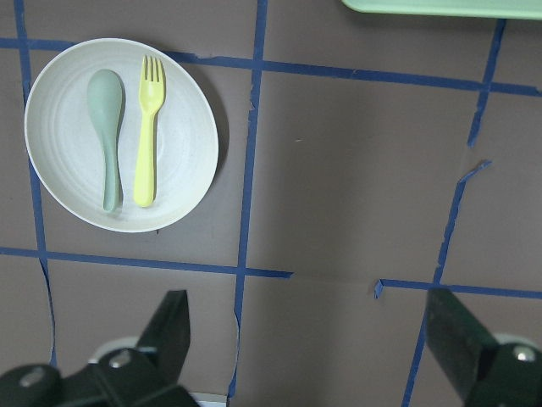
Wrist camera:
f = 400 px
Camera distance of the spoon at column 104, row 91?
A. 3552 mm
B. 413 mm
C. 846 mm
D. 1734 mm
B

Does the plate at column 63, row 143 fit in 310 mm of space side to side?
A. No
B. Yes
B

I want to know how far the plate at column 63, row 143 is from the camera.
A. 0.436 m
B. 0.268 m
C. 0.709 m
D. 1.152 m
A

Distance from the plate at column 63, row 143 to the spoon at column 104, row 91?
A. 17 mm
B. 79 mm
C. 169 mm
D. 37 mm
B

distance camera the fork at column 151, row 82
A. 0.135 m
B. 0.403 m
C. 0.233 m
B

